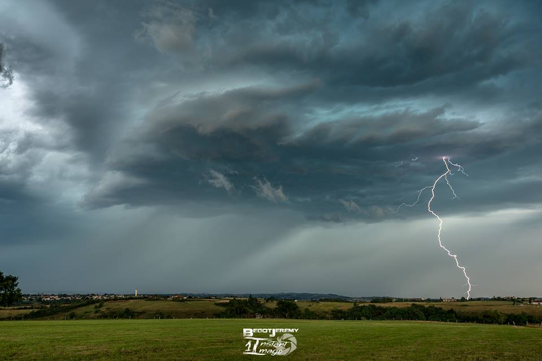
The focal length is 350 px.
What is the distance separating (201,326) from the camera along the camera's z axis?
6588 cm

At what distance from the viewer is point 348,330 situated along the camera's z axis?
61344 millimetres

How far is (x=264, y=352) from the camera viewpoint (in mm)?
33188

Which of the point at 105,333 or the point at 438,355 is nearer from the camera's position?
the point at 438,355

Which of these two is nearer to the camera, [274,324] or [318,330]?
[318,330]

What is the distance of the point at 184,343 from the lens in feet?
123

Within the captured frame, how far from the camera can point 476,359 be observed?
30.4m

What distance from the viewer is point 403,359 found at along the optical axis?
99.7ft

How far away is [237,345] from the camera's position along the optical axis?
3644 cm

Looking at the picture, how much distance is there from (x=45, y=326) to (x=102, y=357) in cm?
5324

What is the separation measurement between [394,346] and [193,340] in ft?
74.7

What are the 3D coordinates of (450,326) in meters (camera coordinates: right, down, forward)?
(40.27, 32.69, 78.81)

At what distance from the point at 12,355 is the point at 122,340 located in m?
12.4

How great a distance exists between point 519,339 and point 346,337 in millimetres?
22175

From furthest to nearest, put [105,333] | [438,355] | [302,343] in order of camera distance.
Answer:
1. [105,333]
2. [302,343]
3. [438,355]

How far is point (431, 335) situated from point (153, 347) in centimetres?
4048

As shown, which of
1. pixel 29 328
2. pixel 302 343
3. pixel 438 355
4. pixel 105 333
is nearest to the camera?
pixel 438 355

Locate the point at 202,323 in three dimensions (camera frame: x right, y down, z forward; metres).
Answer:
(-15.39, 32.38, 79.62)

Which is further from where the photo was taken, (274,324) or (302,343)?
(274,324)

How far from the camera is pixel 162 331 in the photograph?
52594 millimetres

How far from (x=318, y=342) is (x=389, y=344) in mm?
8175

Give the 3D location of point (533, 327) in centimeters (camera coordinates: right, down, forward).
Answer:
(5844, 3270, 7825)

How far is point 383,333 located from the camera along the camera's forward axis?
54.8 m
